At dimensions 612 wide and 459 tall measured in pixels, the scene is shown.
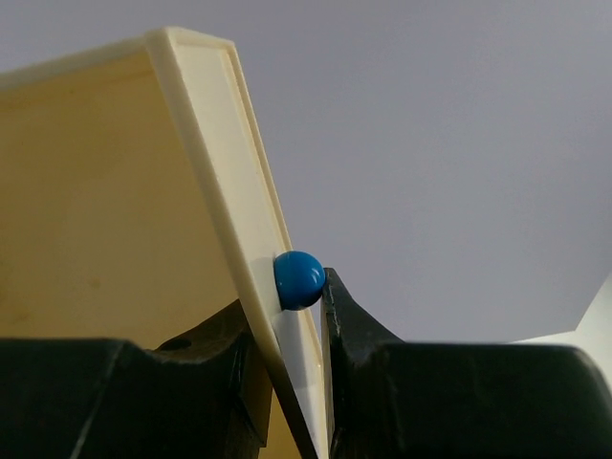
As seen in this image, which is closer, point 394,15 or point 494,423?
point 494,423

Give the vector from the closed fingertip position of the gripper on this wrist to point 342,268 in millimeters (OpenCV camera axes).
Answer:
(55, 52, 496)

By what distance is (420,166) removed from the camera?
0.569m

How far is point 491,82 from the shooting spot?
1.694ft

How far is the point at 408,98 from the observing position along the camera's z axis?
0.507 m

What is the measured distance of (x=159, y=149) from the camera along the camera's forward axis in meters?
0.147

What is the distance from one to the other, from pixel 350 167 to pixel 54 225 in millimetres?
425

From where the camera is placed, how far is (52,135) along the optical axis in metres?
0.140

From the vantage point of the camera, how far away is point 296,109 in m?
0.483

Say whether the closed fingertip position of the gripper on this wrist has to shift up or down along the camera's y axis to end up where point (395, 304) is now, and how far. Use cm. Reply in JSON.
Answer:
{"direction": "down", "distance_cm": 13.2}

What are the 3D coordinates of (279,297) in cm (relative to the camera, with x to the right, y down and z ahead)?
(-1.0, 2.0, 10.7)

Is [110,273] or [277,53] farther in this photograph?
[277,53]

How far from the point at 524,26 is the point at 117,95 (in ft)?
1.760

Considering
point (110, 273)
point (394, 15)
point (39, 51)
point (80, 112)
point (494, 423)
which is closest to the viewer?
point (494, 423)

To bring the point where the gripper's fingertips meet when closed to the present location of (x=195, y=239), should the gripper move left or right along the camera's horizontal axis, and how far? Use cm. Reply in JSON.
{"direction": "left", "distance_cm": 4.8}

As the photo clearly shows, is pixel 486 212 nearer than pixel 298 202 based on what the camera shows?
No

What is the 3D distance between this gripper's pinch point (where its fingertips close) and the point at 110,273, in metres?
0.097

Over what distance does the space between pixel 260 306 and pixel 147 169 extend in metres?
0.096

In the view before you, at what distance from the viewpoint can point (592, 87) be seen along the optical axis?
55.9cm

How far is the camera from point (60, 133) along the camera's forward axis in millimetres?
140

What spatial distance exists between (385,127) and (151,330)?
429 mm

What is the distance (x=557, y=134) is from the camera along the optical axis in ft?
1.945

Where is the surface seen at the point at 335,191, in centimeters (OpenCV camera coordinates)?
(3.2, -5.3, 56.3)

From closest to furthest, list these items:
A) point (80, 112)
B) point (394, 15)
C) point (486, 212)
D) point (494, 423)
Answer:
1. point (494, 423)
2. point (80, 112)
3. point (394, 15)
4. point (486, 212)

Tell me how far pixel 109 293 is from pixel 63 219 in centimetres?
4.0

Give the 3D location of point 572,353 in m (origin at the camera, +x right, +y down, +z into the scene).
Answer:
(0.027, 0.013, 0.038)

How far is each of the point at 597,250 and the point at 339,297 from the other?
92.1cm
